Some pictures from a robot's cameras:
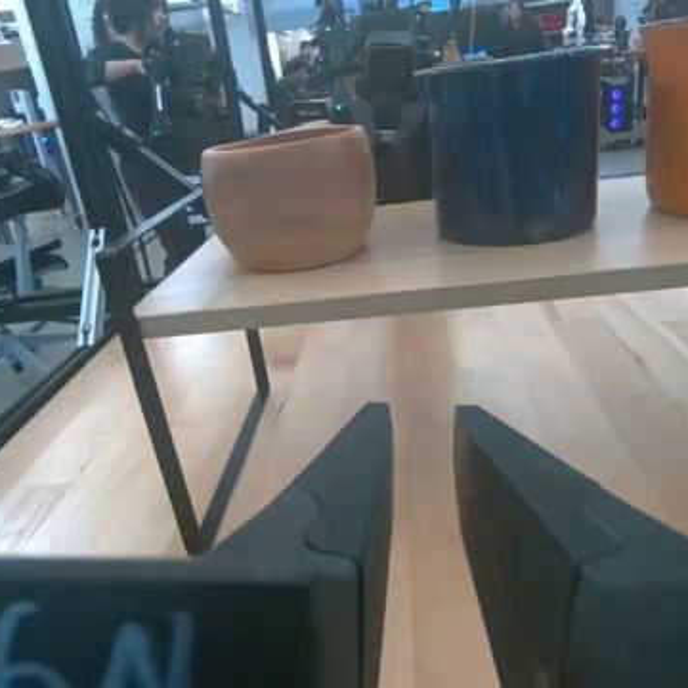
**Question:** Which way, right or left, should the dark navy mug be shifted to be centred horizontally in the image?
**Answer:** left

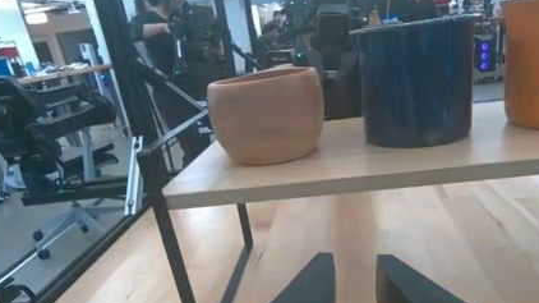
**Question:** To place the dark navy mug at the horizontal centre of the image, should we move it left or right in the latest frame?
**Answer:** left

